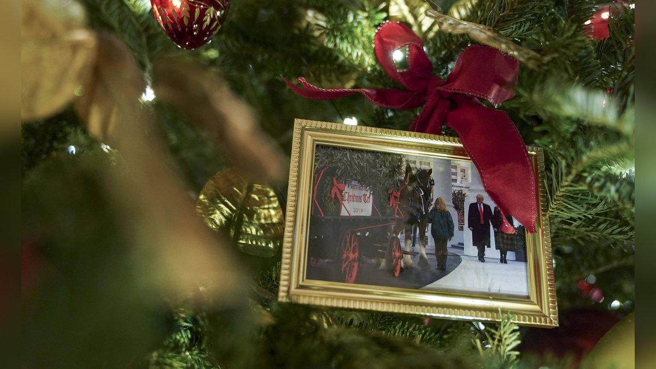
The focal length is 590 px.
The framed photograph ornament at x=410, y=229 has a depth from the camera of 13.1 in.
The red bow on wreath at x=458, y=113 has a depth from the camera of 13.9 in.
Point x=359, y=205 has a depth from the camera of 13.1 in.
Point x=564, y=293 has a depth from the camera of 14.6 in.
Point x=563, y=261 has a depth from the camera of 14.7 in.
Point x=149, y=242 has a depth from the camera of 13.5 in.
